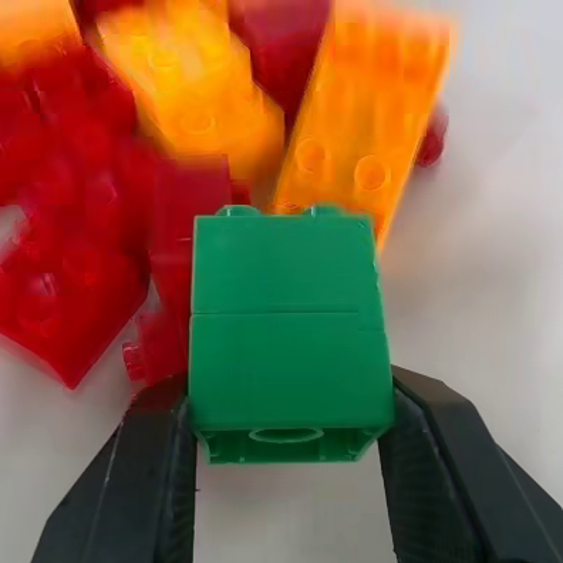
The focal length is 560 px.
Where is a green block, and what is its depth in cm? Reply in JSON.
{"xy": [290, 384], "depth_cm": 8.3}
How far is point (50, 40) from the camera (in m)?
0.17
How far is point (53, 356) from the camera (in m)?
0.13
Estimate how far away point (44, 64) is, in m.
0.17
